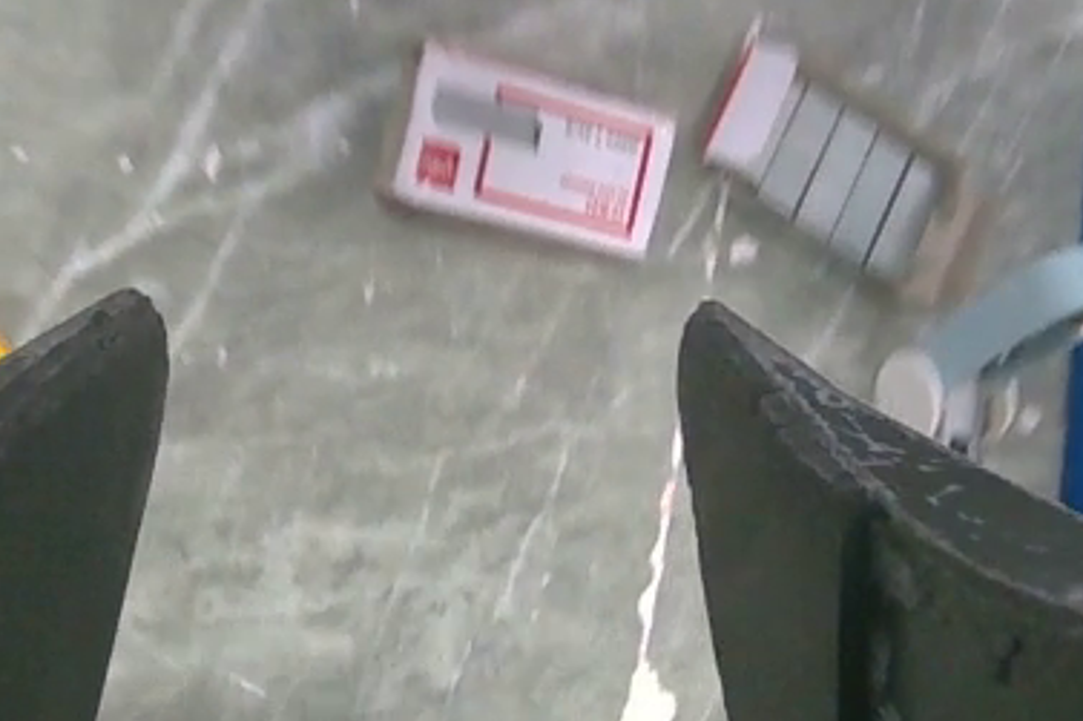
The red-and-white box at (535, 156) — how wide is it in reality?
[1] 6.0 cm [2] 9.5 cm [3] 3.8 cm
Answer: 3
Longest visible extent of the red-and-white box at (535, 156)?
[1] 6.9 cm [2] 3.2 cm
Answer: 1
